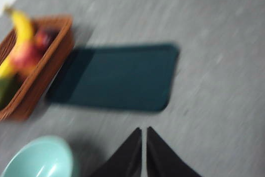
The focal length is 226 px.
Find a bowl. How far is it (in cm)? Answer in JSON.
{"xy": [34, 168], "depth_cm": 36.1}
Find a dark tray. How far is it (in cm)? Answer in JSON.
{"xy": [114, 83], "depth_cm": 44.2}
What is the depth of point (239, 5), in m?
0.458
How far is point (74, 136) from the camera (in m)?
0.404
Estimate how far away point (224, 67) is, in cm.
38.4
